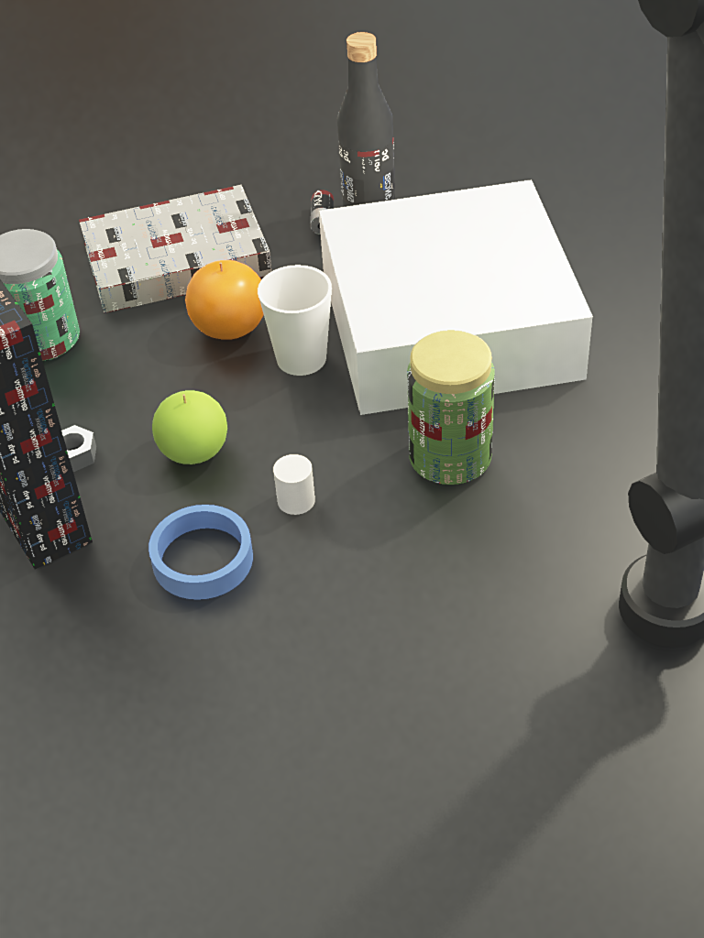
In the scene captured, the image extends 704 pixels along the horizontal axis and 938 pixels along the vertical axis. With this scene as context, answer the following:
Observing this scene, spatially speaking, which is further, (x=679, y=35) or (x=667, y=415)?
(x=667, y=415)

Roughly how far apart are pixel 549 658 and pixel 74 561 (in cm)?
44.0

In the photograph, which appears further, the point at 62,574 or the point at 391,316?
the point at 391,316

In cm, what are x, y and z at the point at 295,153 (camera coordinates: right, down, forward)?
(-6.8, -38.3, 174.2)

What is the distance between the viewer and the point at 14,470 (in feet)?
4.005

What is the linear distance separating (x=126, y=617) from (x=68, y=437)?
0.226 m

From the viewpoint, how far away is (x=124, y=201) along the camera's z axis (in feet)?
5.548

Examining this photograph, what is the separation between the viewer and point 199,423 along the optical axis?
1.348m

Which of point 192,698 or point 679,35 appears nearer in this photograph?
point 679,35

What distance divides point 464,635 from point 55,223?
0.752 m

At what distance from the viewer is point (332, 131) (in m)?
1.771

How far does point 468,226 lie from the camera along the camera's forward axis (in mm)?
1491

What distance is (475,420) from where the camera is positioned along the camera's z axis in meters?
1.298

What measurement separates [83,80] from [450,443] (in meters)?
0.868

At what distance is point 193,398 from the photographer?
1362 millimetres

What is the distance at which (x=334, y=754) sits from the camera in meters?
1.163

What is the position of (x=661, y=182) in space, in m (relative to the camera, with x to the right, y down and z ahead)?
(0.360, -0.333, 1.668)
